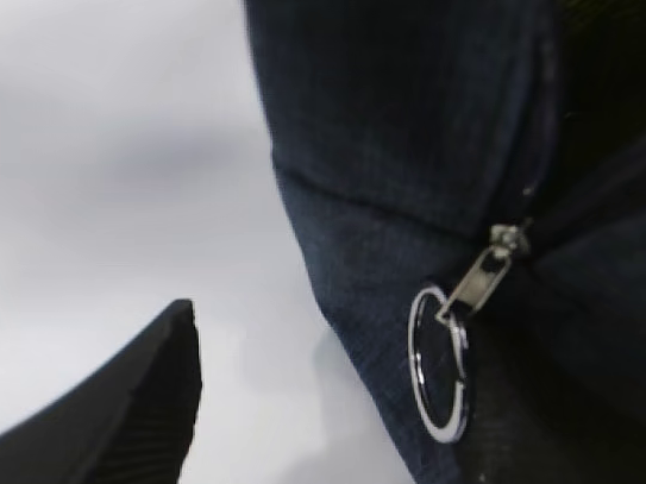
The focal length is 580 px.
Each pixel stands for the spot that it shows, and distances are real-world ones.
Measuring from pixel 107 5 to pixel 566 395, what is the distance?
0.823 feet

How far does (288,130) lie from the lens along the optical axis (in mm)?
101

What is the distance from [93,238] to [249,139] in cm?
6.8

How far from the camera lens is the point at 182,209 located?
216 mm

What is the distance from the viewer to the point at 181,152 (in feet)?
0.742

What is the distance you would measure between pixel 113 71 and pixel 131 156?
1.68 inches

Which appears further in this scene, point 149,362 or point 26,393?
point 26,393

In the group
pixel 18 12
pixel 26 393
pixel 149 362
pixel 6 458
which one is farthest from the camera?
pixel 18 12

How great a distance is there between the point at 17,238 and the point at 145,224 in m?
0.044

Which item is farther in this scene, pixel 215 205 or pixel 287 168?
pixel 215 205

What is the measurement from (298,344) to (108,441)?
0.122 m

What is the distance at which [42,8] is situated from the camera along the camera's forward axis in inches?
10.01

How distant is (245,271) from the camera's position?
0.206 m

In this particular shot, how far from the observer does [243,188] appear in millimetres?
220

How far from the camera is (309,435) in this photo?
0.180 m

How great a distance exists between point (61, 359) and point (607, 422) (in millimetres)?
165

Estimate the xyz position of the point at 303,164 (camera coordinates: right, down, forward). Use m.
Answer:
(-0.004, -0.015, 0.110)

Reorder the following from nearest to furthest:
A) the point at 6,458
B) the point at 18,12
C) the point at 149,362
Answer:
the point at 6,458 → the point at 149,362 → the point at 18,12

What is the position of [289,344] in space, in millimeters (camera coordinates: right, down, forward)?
(-11, 33, 194)

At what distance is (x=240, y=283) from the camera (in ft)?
0.667

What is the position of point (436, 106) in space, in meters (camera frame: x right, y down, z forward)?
(0.016, -0.019, 0.079)

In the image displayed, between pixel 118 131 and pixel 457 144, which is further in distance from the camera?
pixel 118 131

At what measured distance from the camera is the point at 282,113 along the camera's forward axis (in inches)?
3.82
